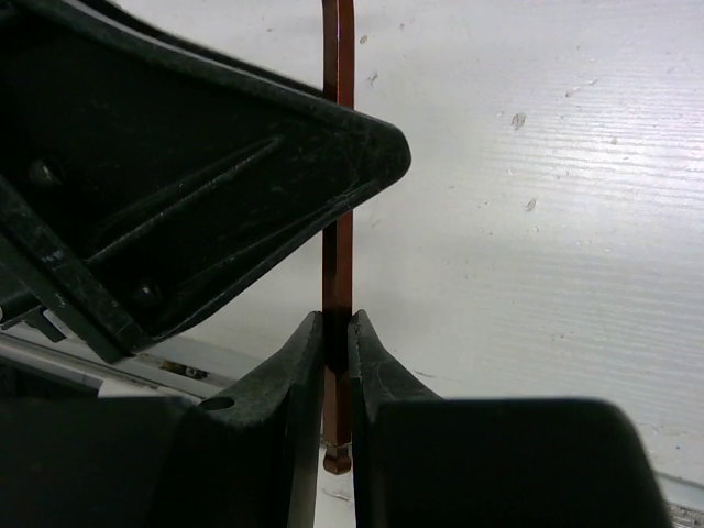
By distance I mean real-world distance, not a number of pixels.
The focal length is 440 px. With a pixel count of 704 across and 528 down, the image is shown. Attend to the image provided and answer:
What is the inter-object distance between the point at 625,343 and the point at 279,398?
0.19 meters

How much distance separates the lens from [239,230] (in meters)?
0.10

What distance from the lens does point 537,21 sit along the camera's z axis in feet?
0.75

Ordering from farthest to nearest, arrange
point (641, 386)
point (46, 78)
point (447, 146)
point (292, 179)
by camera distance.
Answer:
point (447, 146) > point (641, 386) > point (292, 179) > point (46, 78)

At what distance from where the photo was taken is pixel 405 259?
0.24m

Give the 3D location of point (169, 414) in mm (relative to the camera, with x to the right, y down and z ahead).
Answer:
(-15, 12, 36)

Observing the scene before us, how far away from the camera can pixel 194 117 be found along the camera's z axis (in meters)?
0.09

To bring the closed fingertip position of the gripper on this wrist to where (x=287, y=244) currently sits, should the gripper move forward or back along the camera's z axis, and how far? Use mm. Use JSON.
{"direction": "back", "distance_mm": 43}

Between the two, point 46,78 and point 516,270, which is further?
point 516,270

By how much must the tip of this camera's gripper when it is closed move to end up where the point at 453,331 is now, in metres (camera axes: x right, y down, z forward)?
(0.058, 0.015, 0.082)

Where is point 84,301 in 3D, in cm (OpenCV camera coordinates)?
(-5.3, 0.7, 8.5)

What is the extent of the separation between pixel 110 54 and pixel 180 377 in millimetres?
263

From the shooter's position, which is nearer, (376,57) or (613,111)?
(613,111)

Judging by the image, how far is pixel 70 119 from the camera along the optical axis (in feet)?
0.26

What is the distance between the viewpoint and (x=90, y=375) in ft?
1.03

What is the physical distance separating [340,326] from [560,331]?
0.420ft

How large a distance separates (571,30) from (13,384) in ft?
1.49

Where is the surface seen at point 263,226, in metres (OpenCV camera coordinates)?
(-0.022, -0.010, 0.105)

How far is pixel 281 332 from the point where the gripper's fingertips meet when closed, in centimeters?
12.8

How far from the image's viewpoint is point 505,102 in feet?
0.76

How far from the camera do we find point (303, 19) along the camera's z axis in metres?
0.28

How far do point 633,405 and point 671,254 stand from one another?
0.235ft

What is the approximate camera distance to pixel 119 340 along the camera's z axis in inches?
3.54

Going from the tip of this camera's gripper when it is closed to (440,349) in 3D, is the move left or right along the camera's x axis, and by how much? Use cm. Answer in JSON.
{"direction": "right", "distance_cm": 5.1}

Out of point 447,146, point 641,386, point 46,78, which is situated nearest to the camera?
point 46,78

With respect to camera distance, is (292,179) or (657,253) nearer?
(292,179)
